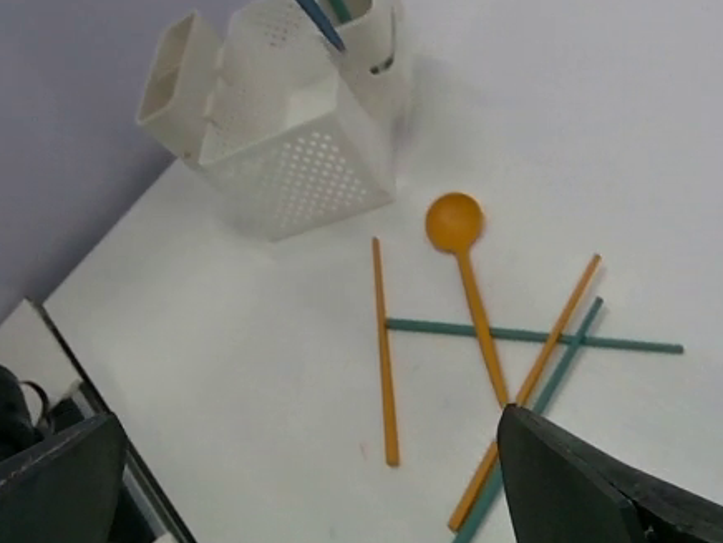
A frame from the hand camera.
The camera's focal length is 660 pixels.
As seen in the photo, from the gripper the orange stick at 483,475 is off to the right.
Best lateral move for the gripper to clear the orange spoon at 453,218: left.
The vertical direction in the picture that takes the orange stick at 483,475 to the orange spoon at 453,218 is up.
